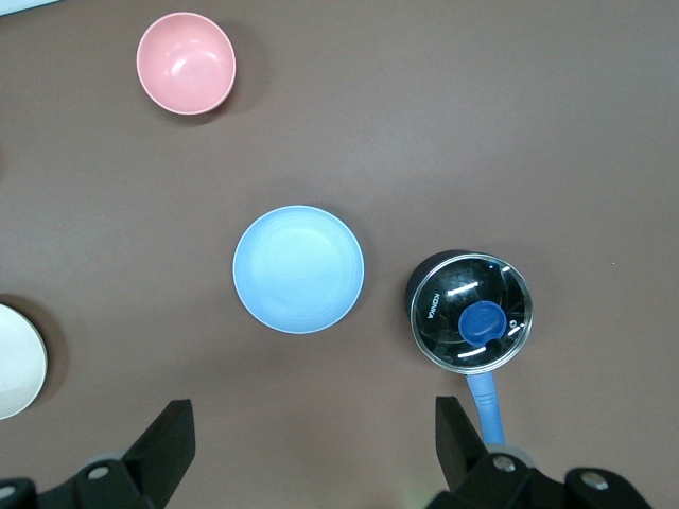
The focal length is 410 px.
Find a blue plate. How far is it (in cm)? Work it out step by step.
Location: (298, 268)
Edge pixels: (232, 269), (364, 269)
Span in the image = 364 - 232 = 132 px
Actual span: about 20.0 cm
Distance from the camera = focal length * actual span / span in the image = 410 * 20.0 / 132 = 62.1 cm
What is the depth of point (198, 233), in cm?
63.9
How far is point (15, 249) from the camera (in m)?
0.639
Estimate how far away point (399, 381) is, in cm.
66.6
